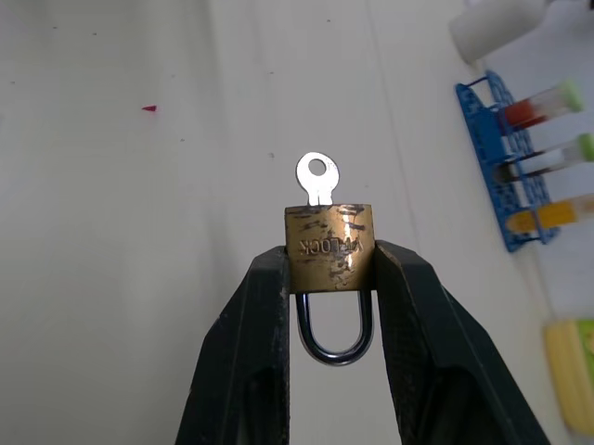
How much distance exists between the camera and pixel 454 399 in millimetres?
61

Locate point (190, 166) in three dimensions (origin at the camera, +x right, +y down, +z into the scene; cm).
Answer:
(-4.8, -2.7, 17.4)

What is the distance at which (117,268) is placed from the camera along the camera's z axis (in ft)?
0.450

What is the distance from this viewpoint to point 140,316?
0.138 m

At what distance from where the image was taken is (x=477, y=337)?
6.4cm

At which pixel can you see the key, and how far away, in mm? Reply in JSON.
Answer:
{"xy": [317, 181], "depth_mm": 105}

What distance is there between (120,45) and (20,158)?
0.235ft

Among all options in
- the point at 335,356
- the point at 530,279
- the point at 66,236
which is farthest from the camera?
the point at 530,279

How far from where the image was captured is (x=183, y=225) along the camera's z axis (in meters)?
0.162

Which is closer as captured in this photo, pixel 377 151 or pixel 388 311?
pixel 388 311

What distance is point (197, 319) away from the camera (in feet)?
0.507

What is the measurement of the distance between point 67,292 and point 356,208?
10.1 centimetres

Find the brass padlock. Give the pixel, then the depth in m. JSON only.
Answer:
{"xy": [329, 245], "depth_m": 0.094}

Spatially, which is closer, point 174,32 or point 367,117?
point 174,32

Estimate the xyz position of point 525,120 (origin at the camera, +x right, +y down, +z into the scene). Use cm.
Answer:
(36.0, -15.8, 55.8)

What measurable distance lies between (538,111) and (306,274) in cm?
60.7

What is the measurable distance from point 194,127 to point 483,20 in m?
0.569

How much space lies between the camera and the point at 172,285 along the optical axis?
15.1 cm

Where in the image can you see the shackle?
(334, 337)

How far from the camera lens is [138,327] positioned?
0.447 feet
